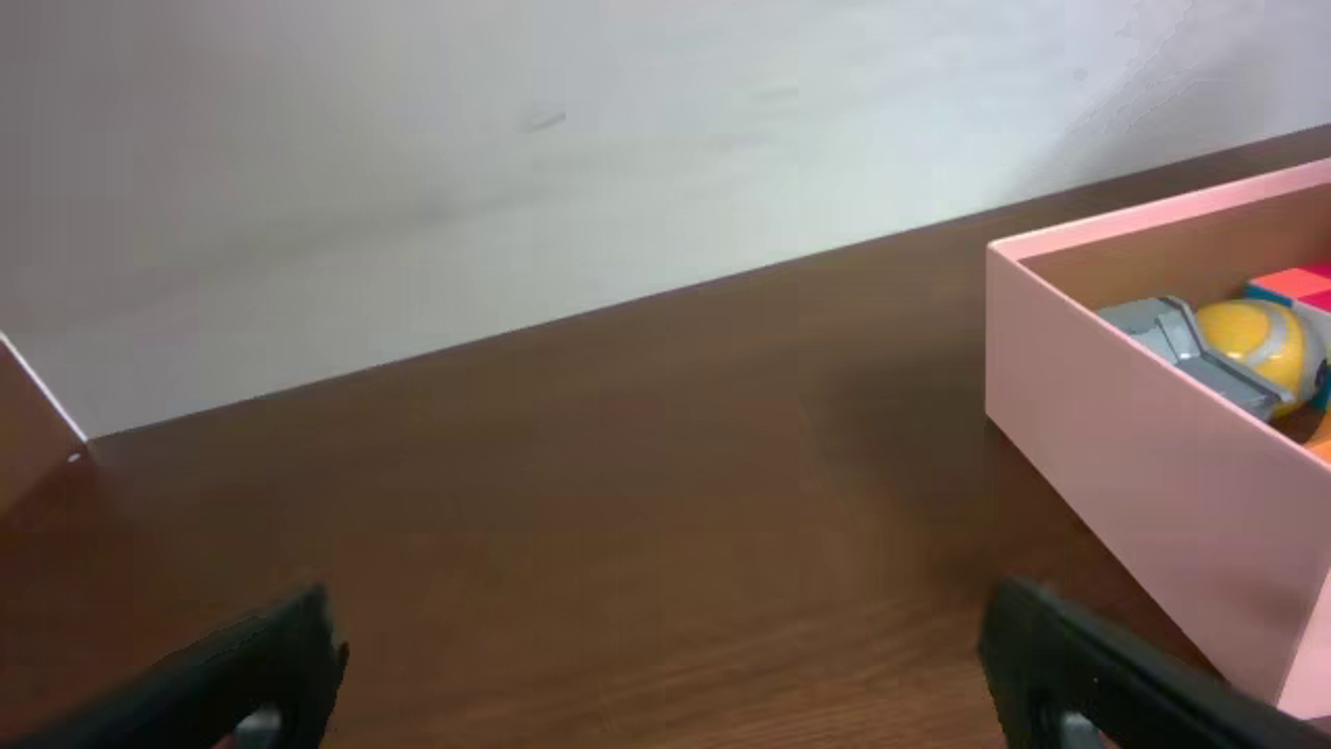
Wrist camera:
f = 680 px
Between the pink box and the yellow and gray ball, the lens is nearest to the pink box.
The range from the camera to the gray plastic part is 10.9 inches.
